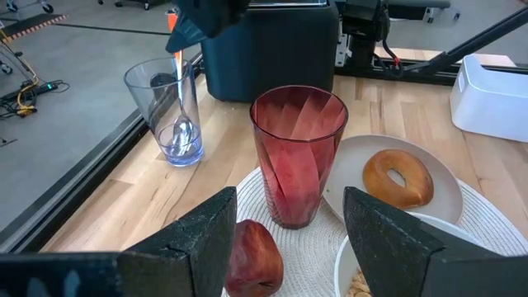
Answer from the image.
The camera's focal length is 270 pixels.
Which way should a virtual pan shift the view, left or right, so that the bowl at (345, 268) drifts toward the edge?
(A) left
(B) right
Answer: (A)
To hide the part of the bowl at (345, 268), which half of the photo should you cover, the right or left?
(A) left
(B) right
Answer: (B)
